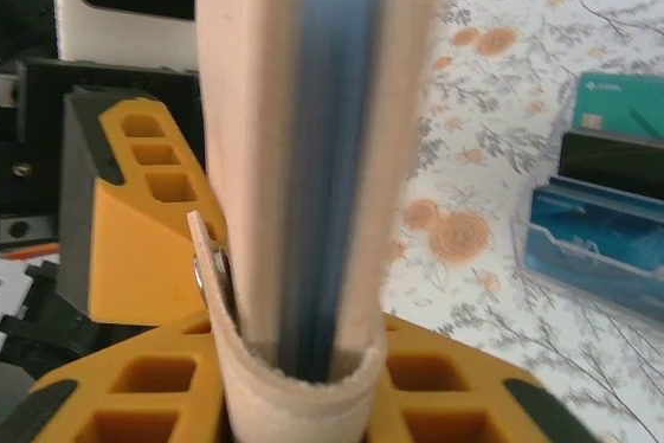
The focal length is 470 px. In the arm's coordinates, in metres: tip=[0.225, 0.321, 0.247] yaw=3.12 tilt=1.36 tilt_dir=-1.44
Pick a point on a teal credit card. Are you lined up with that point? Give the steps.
Teal credit card: pixel (620, 103)
Going straight down, the gripper lands: below the picture
Offset right in the picture ≈ 0.122 m
Offset up in the picture ≈ 0.179 m
Picture right, in the arm's axes = (cos(yaw), sin(yaw)) = (cos(3.12), sin(3.12)) = (-1.000, 0.022)
Picture up, in the arm's axes = (-sin(yaw), cos(yaw)) = (-0.022, -1.000)
Move = offset right * picture right + offset up * picture up = 0.122 * (-1.000, 0.022) + 0.179 * (-0.022, -1.000) = (-0.126, -0.176) m
Goal = tip + move = (0.225, 0.321) + (-0.126, -0.176) = (0.099, 0.145) m
Distance to move = sqrt((-0.126)^2 + (-0.176)^2) = 0.216 m
Lined up (within 0.02 m)? 0.216 >= 0.02, so no
